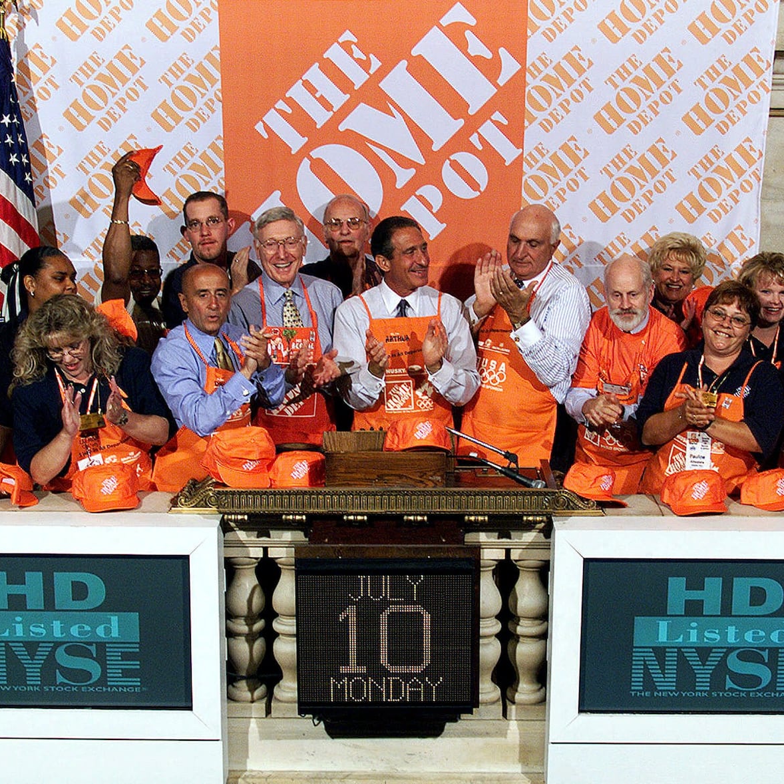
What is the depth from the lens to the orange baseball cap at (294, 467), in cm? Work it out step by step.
Edge pixels: (270, 470), (325, 470)
Actual size across the line of sight: about 21.2 cm
Size in pixels = 325 - 270 = 55 px
Focal length: about 1040 px
Distance from the camera = focal length * actual size / size in pixels = 1040 * 21.2 / 55 = 400.9 cm
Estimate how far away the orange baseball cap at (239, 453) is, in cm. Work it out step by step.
Edge pixels: (204, 457), (275, 457)
Actual size across the line of sight: about 28.0 cm
Size in pixels = 275 - 204 = 71 px
Distance from the camera = focal length * actual size / size in pixels = 1040 * 28.0 / 71 = 410.1 cm
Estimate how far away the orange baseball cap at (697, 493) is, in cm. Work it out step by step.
Edge pixels: (660, 494), (727, 494)
Actual size across the line of sight: about 25.4 cm
Size in pixels = 727 - 660 = 67 px
Distance from the camera = focal length * actual size / size in pixels = 1040 * 25.4 / 67 = 394.3 cm
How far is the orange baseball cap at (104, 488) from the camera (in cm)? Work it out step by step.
Edge pixels: (70, 488), (138, 488)
Actual size across the line of sight: about 26.4 cm
Size in pixels = 138 - 70 = 68 px
Distance from the camera = focal length * actual size / size in pixels = 1040 * 26.4 / 68 = 403.8 cm
